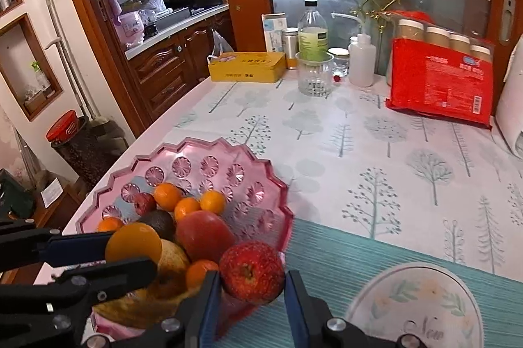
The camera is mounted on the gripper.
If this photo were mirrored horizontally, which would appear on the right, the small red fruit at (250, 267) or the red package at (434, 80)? the small red fruit
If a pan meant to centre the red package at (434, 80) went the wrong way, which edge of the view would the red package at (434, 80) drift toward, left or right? right
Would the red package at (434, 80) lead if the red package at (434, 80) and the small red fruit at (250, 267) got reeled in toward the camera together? no
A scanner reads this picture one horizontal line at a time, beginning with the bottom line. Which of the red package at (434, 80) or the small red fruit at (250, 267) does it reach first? the small red fruit
